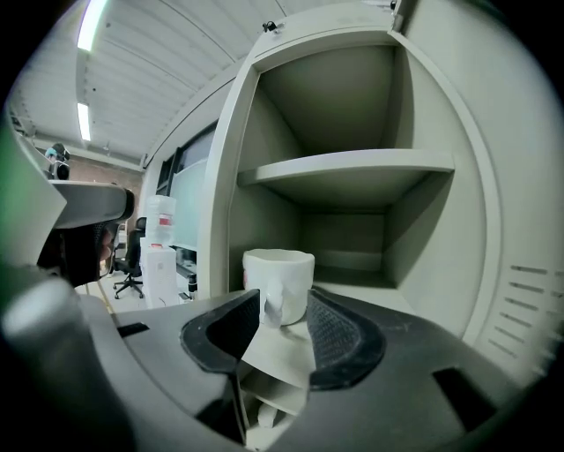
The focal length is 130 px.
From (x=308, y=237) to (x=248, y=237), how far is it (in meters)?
0.312

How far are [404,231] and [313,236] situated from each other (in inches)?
11.77

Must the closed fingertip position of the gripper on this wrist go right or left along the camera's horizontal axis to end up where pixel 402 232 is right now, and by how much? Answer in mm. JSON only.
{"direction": "right", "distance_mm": 271}

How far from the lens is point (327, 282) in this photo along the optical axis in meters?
0.307

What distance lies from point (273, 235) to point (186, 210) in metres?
1.991

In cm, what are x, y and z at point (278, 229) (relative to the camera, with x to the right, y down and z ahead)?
(-1.4, 1.0, 32.8)

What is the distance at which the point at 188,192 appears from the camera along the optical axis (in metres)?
1.718

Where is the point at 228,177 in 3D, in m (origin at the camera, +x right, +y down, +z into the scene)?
(-0.068, -0.059, 0.152)

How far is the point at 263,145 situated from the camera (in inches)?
9.95

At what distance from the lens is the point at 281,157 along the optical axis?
32.6 cm

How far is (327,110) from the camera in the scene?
281mm

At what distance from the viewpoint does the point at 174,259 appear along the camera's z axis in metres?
1.050

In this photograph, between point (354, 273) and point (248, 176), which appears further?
point (354, 273)

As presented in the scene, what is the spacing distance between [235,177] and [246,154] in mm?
77

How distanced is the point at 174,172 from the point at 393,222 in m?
3.227

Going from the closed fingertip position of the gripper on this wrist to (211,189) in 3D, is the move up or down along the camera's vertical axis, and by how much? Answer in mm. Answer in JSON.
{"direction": "up", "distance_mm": 95}

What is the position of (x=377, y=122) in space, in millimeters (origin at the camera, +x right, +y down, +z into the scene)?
(275, -301, 281)

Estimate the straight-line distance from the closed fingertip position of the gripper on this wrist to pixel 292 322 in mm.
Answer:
99

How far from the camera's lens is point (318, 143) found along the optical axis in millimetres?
435

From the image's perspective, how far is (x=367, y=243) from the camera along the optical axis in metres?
0.401

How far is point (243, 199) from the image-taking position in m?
0.212

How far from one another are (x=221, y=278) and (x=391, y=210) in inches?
16.79

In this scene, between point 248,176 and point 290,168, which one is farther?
point 248,176

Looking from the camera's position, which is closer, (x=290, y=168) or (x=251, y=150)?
(x=290, y=168)

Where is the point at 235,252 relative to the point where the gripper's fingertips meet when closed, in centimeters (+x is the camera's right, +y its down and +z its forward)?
(-6.7, -1.0, 9.1)

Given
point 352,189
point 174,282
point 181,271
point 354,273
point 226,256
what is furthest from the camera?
point 181,271

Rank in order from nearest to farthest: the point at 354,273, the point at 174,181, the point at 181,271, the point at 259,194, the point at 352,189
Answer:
the point at 352,189 < the point at 259,194 < the point at 354,273 < the point at 181,271 < the point at 174,181
